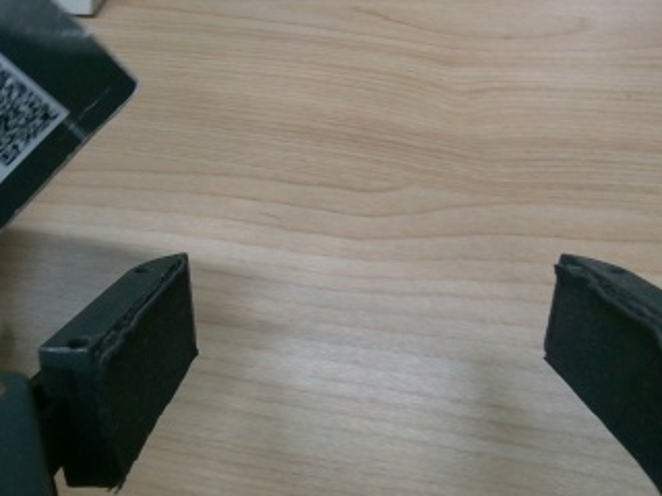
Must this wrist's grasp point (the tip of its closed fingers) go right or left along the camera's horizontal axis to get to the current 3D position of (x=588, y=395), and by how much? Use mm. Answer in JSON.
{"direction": "right", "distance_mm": 39}

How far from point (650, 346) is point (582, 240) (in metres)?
0.079

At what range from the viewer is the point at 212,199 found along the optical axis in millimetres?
158

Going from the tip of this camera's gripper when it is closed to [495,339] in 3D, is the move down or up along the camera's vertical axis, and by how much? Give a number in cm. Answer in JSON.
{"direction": "down", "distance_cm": 2.0}

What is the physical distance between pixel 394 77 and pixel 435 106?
22mm

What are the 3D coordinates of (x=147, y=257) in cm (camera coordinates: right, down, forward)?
(-6.1, 0.3, 14.9)

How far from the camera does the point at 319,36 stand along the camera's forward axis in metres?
0.192

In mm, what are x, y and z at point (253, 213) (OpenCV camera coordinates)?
(-26, -12, 154)

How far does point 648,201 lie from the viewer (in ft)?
0.470

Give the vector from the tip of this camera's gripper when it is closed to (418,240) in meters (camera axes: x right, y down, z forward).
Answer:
(0.019, -0.009, 0.031)

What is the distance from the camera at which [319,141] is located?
0.543 ft

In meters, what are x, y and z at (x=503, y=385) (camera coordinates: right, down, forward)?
(0.047, 0.037, 0.122)

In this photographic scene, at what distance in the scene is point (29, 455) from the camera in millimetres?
49

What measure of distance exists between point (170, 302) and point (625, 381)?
0.080 meters

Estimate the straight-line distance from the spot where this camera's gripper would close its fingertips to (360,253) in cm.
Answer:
3.1

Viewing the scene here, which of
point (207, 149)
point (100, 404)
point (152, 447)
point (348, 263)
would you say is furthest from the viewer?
point (207, 149)

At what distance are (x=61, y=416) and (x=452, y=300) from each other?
103mm

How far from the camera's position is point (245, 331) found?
0.442 feet

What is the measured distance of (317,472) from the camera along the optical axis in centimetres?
11.6

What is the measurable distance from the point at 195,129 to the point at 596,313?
14.9 centimetres

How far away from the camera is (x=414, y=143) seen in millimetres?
161

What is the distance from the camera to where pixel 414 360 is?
0.127 m

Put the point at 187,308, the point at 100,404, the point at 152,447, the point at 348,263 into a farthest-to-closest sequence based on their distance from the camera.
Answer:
the point at 348,263
the point at 152,447
the point at 187,308
the point at 100,404

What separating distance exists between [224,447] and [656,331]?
10.3 cm

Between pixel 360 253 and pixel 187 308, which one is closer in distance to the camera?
pixel 187 308

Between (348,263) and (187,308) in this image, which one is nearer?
(187,308)
